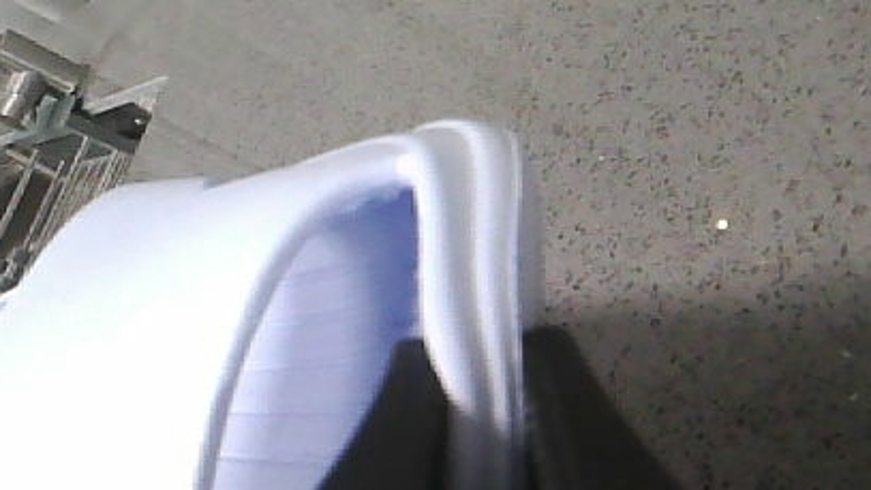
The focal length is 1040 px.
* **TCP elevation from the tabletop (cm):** 17.6
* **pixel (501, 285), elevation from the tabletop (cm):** 18.7
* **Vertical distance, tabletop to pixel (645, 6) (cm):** 0.0
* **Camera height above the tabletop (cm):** 25.2
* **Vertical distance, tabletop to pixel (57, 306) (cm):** 20.2
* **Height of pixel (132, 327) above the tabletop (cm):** 19.9
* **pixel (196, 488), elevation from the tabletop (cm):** 19.3
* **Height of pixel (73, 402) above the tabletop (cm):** 20.0
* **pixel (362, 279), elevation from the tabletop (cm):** 17.3
